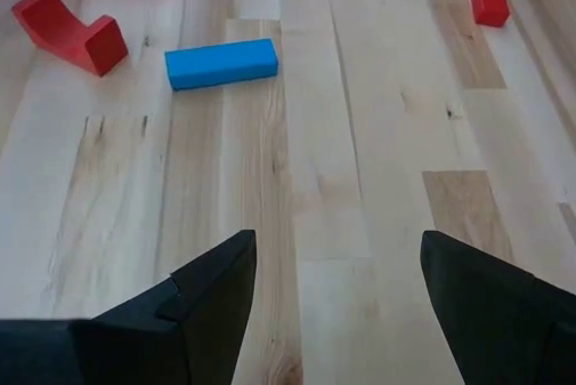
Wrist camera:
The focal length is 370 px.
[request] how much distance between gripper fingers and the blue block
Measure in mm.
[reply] 190
